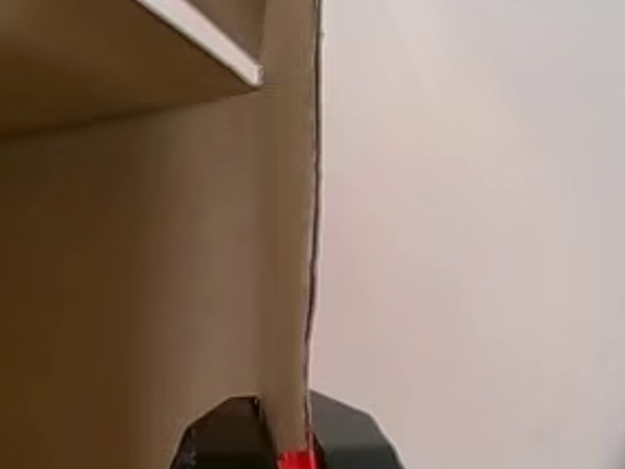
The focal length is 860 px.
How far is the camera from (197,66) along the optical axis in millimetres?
141

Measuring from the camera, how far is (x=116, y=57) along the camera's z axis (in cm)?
13.7

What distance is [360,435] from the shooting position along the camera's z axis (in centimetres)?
7.5

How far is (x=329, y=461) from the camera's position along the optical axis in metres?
0.070

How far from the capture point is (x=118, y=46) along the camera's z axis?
13.6 cm
